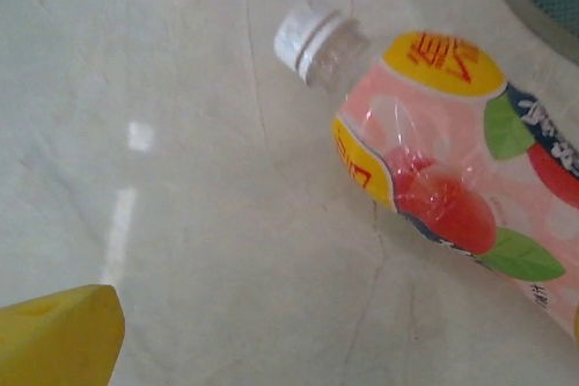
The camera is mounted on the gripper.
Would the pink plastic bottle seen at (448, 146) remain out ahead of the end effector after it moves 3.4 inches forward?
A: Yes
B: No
B: No
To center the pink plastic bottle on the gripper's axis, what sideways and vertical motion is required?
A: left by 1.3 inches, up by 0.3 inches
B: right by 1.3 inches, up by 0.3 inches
B: right by 1.3 inches, up by 0.3 inches
